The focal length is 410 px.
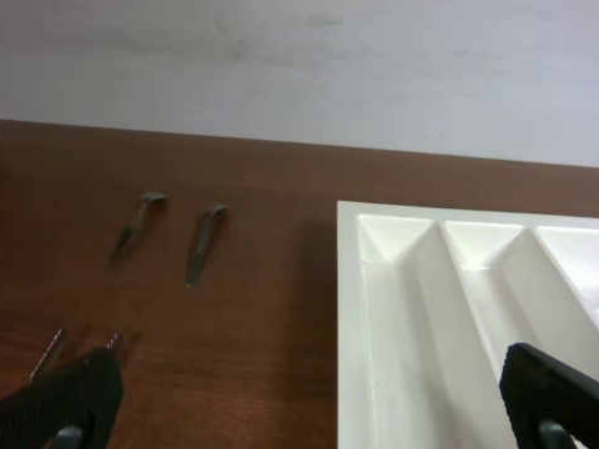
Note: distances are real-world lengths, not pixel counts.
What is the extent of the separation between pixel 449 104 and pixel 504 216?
26.5 centimetres

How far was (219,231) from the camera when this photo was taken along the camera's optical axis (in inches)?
16.48

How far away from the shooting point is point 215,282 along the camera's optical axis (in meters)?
0.355

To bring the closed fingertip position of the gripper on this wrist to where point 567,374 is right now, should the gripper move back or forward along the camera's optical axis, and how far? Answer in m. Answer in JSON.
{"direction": "back", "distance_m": 0.022}

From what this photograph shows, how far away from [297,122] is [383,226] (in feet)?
1.001

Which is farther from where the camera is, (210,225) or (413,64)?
(413,64)

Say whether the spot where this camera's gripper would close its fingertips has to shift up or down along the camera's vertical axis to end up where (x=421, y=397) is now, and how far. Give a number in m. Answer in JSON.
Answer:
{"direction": "down", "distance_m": 0.081}

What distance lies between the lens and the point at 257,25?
0.545 meters

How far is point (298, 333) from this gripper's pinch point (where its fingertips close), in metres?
0.220

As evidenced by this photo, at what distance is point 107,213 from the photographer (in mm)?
441

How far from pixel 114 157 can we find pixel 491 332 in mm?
502

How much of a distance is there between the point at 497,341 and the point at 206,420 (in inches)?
8.67

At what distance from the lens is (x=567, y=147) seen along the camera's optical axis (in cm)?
57.9

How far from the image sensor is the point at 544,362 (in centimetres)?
7.9

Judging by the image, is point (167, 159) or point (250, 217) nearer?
point (250, 217)

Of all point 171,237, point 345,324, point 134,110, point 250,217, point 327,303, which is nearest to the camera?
point 345,324

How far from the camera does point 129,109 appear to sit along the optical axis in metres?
0.627

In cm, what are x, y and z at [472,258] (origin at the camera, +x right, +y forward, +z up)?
(16.0, 36.9, -3.2)

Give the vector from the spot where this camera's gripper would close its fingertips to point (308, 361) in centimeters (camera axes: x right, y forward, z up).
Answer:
(0.4, 19.4, -6.4)

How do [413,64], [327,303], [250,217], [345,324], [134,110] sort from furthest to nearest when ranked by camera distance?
[134,110], [413,64], [250,217], [327,303], [345,324]

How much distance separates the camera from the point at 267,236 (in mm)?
415

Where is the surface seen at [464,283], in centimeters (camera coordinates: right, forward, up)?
(11.9, 28.6, -4.3)

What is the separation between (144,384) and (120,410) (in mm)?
21

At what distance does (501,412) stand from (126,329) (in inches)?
10.19

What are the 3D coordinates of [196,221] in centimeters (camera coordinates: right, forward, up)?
(-10.8, 43.3, 0.3)

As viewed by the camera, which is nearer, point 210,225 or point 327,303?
point 327,303

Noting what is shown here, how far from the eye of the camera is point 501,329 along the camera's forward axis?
317mm
